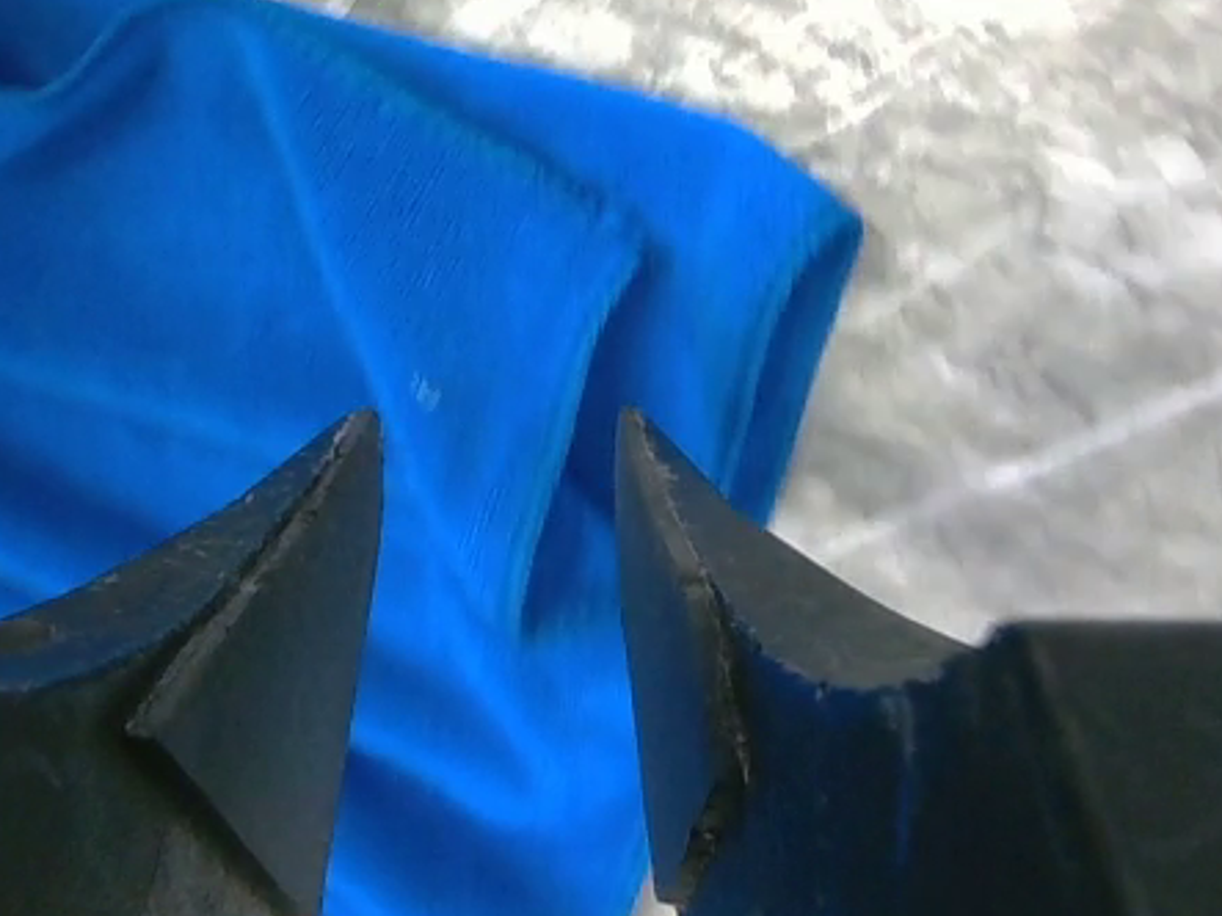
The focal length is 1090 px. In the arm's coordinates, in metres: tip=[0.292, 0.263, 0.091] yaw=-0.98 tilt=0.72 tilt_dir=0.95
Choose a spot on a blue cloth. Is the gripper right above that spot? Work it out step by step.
Blue cloth: pixel (103, 227)
Spot straight below the gripper: (598, 344)
Gap right in the image ≈ -0.112 m
Gap up in the image ≈ 0.018 m
Image right, in the arm's axes = (cos(yaw), sin(yaw)) = (cos(-0.98), sin(-0.98)) = (0.557, -0.830)
Image up, in the arm's axes = (-sin(yaw), cos(yaw)) = (0.830, 0.557)
Move = gap right · image right + gap up · image up = -0.112 · (0.557, -0.830) + 0.018 · (0.830, 0.557) = (-0.047, 0.103) m
Goal = tip + move = (0.292, 0.263) + (-0.047, 0.103) = (0.245, 0.366) m
Length of the move = √((-0.047)² + 0.103²) = 0.113 m
Lined up (within 0.02 m)? 0.113 ≥ 0.02, so no
